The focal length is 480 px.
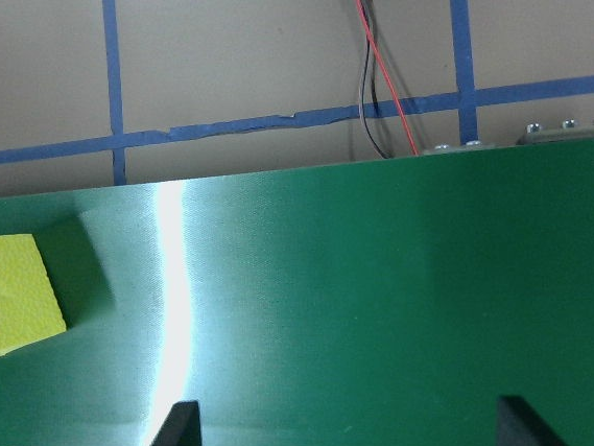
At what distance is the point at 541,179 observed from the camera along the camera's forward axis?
0.21 meters

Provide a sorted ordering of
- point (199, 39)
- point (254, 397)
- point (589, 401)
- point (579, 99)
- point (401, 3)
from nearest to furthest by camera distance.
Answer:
point (589, 401), point (254, 397), point (579, 99), point (401, 3), point (199, 39)

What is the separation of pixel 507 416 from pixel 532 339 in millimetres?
89

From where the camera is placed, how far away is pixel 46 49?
0.36 metres

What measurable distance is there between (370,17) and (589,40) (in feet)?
0.41

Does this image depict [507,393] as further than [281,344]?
No

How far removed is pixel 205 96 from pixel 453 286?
20.8 cm

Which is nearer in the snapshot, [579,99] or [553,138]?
[553,138]

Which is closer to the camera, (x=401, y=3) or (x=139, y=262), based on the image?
(x=139, y=262)

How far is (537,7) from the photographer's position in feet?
0.90

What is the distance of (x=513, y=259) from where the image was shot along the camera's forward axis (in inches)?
8.35

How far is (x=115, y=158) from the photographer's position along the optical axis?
0.35 m

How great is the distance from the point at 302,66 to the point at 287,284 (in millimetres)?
150

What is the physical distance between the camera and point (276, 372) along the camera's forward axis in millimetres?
240

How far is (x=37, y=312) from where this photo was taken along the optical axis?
0.860ft

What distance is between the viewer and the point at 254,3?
1.051ft

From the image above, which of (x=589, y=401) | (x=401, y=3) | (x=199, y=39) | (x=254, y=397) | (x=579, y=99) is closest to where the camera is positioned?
(x=589, y=401)

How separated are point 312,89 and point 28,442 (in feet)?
0.88

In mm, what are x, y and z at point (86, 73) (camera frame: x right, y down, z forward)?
(-152, -108, 356)

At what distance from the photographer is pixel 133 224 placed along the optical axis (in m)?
0.26

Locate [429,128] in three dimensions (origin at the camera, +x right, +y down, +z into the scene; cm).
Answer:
(8.0, -5.7, 29.0)

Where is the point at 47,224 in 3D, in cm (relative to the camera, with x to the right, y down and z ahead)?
(-14.1, 0.1, 27.6)

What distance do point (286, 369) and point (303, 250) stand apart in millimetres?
60
